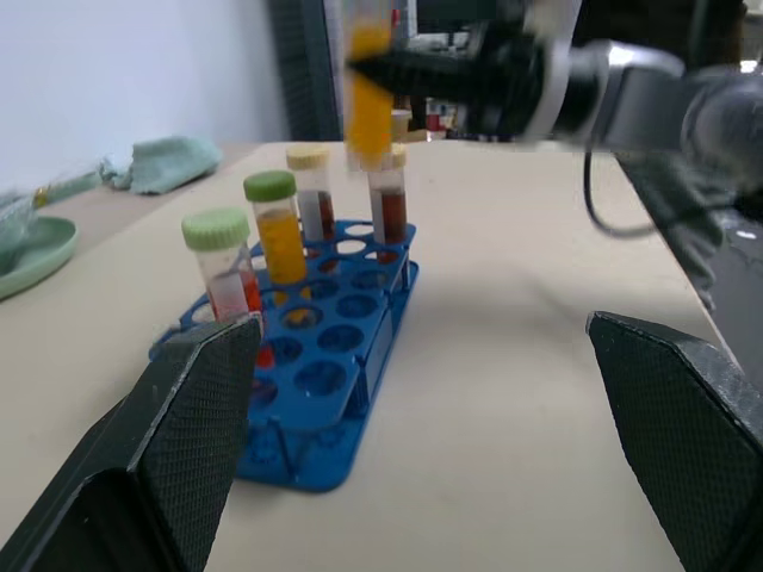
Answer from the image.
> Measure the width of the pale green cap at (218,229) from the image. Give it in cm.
approx. 3.3 cm
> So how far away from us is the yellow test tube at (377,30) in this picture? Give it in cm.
approx. 24.9 cm
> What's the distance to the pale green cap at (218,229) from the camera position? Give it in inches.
approx. 9.4 in
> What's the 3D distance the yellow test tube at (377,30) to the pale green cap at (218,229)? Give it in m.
approx. 0.136 m
